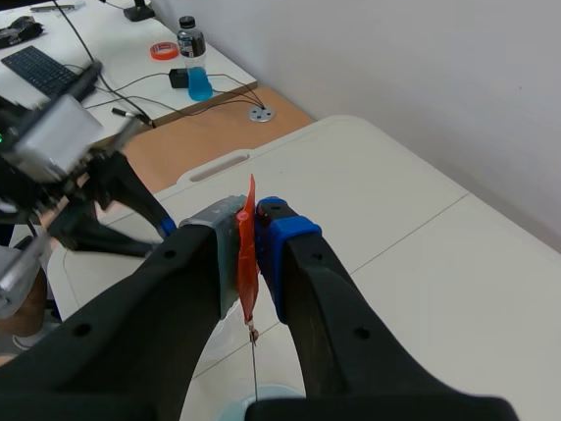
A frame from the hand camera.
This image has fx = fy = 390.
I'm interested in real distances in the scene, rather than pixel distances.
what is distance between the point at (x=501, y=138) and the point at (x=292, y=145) 35.6 centimeters
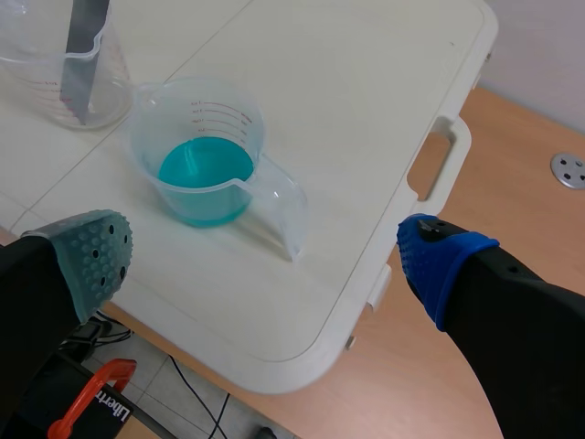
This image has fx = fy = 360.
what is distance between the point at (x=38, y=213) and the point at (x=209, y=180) 14.5 centimeters
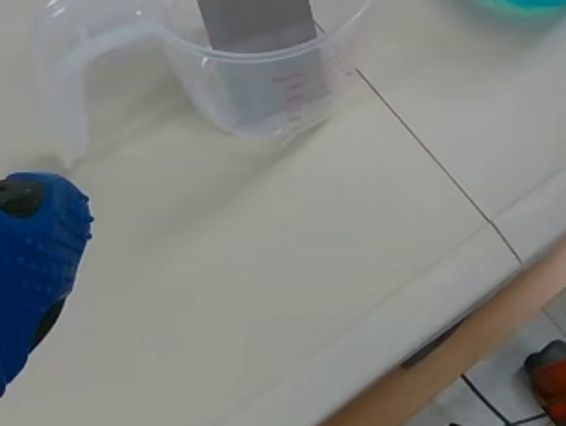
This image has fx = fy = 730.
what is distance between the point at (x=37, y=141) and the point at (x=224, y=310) 11.2 centimeters
